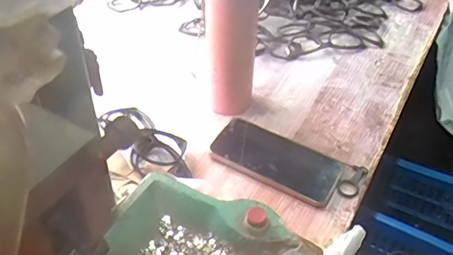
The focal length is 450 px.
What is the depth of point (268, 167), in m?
0.566
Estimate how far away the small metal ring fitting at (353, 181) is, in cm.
55.8
